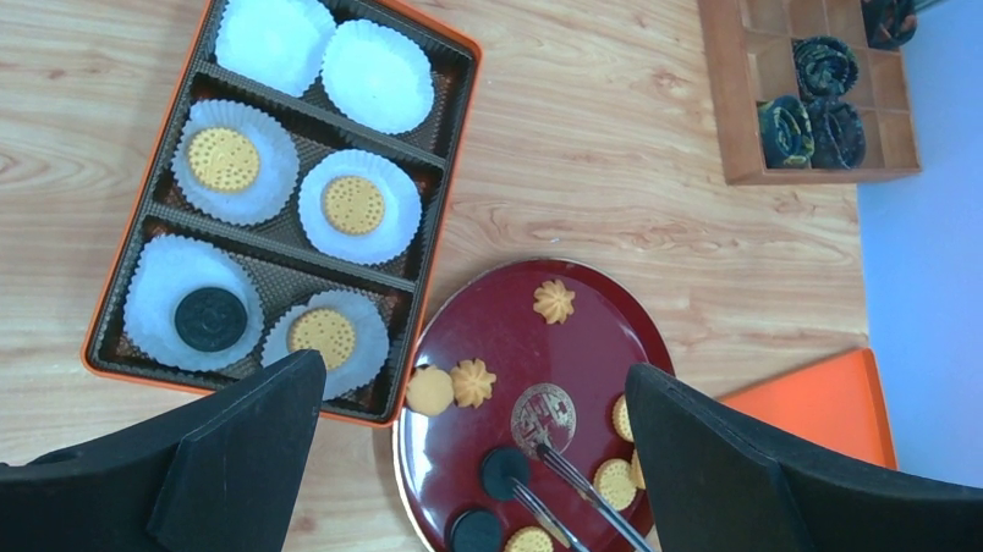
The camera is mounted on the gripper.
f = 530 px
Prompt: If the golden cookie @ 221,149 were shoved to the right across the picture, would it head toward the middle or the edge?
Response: the middle

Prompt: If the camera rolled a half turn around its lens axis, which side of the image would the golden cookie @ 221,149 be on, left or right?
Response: right

